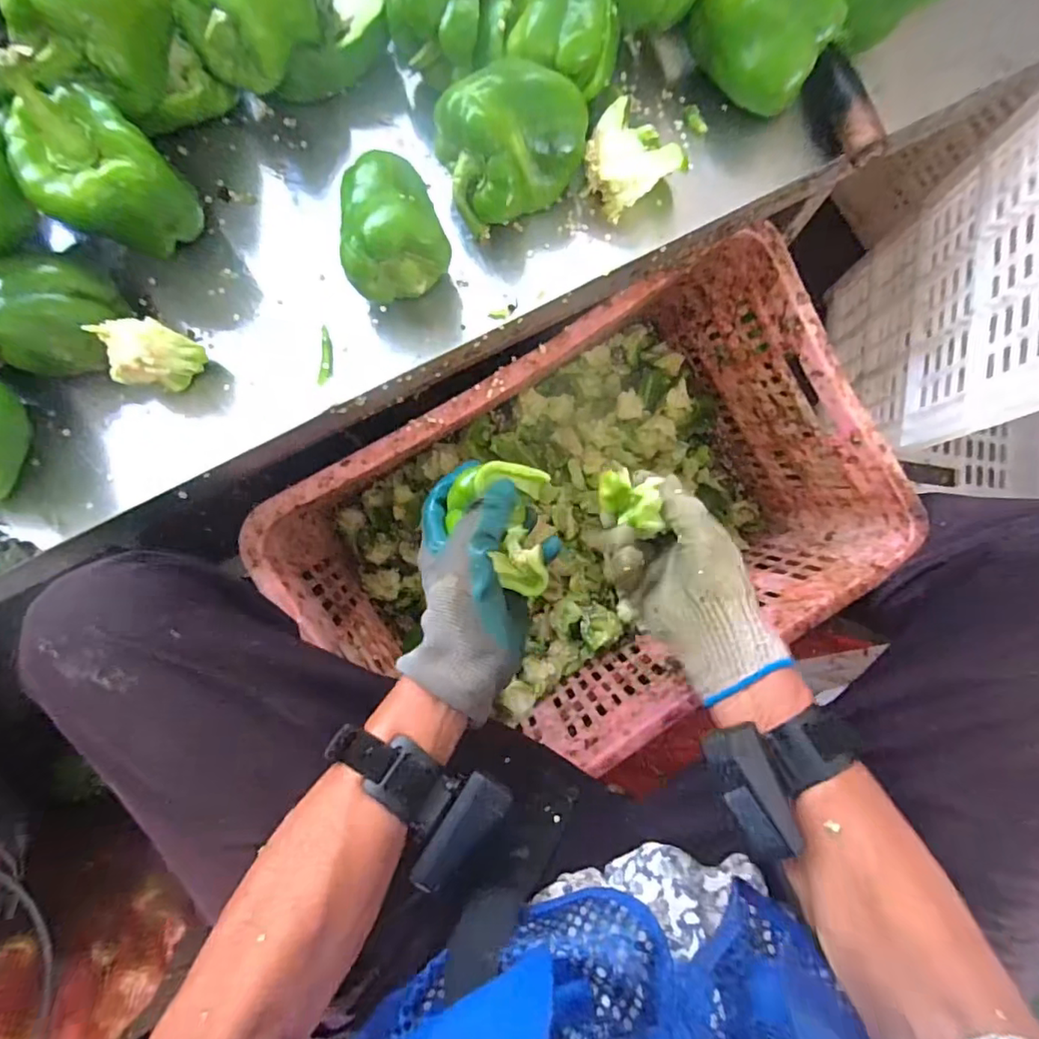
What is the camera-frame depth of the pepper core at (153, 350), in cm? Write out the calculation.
Opposite edges: (83, 330), (206, 351)
Physical size across the view ≈ 8.2 cm
Apparent size = √((206 - 83)² + (351 - 330)²) = 125 px
Focal length ≈ 580 px
Distance from the camera = focal length · physical size / apparent size = 580 · 8.2 / 125 = 38.0 cm
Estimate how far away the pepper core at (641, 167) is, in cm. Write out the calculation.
Opposite edges: (602, 211), (680, 146)
Physical size across the view ≈ 7.2 cm
Apparent size = √((680 - 602)² + (211 - 146)²) = 102 px
Distance from the camera = focal length · physical size / apparent size = 580 · 7.2 / 102 = 40.9 cm
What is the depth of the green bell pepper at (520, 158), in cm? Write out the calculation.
Opposite edges: (507, 57), (506, 225)
Physical size across the view ≈ 11.3 cm
Apparent size = √((507 - 506)² + (225 - 57)²) = 168 px
Distance from the camera = focal length · physical size / apparent size = 580 · 11.3 / 168 = 39.0 cm
